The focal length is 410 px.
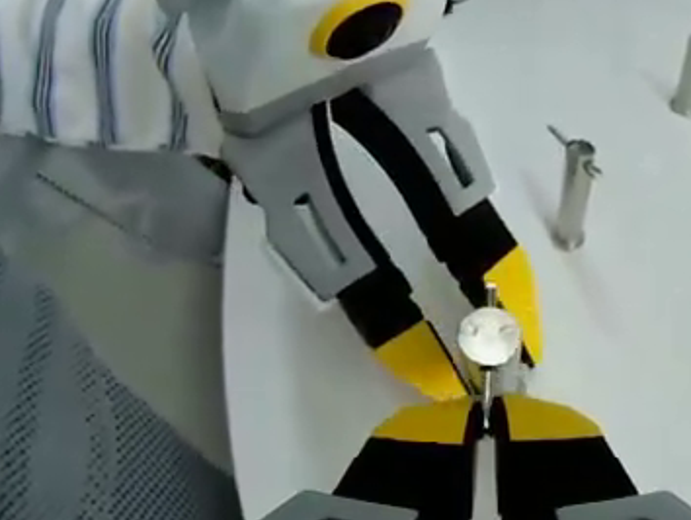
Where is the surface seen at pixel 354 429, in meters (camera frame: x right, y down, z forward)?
(0.000, 0.076, 0.177)

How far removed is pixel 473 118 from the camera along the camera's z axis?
27.8 cm

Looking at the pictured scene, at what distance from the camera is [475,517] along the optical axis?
0.137m

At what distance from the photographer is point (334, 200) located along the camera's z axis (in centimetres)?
13.5

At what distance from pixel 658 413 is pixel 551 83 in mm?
264

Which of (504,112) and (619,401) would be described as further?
(504,112)

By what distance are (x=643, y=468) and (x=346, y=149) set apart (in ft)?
0.886

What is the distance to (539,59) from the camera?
30.6 centimetres

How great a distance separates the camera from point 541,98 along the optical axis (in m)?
0.271

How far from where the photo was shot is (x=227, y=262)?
26.5 centimetres

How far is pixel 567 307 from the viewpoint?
0.174 meters

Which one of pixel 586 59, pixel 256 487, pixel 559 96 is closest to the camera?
pixel 256 487

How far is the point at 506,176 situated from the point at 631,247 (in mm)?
89

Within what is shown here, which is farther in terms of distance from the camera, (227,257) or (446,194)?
(227,257)

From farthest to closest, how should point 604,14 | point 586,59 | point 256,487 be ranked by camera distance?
point 604,14
point 586,59
point 256,487

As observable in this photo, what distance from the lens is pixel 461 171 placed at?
14.6 centimetres

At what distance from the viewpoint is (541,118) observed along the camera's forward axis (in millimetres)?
258

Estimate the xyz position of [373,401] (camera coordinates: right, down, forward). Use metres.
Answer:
(0.010, 0.064, 0.182)

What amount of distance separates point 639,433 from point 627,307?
0.063 m

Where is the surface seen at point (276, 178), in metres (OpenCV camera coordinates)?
(-0.023, -0.025, 0.129)

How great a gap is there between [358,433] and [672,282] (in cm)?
16.9

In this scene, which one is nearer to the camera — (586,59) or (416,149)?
(416,149)

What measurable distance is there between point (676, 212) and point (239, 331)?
26.0 cm
